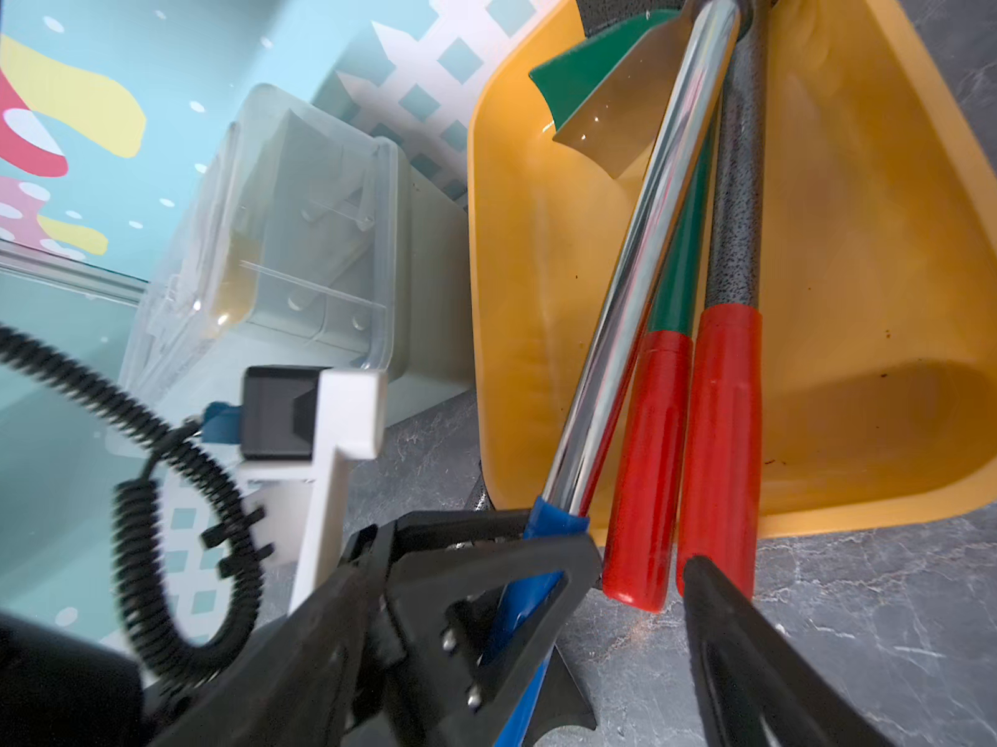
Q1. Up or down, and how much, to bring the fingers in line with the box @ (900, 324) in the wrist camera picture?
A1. I'd say 1.3 centimeters up.

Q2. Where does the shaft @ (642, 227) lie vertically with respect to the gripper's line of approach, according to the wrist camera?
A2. Approximately 5.5 centimeters up.

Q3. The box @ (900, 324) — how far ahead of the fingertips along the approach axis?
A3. Estimated 12.6 centimeters.

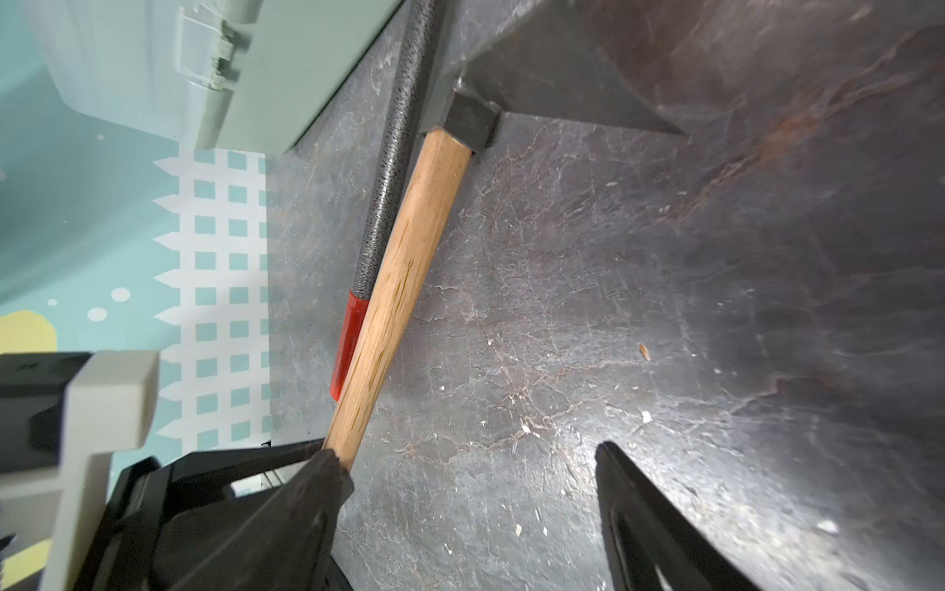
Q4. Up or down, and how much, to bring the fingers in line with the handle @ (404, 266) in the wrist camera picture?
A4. I'd say 1.8 centimeters up.

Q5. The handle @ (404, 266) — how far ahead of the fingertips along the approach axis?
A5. Estimated 9.9 centimeters.

